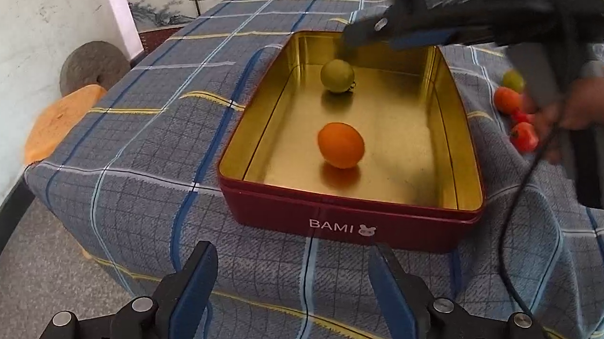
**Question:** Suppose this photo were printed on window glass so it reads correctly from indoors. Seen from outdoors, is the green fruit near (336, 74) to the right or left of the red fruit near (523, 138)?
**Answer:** right

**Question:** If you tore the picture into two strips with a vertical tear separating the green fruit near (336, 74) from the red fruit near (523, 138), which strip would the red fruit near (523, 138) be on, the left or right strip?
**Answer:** right

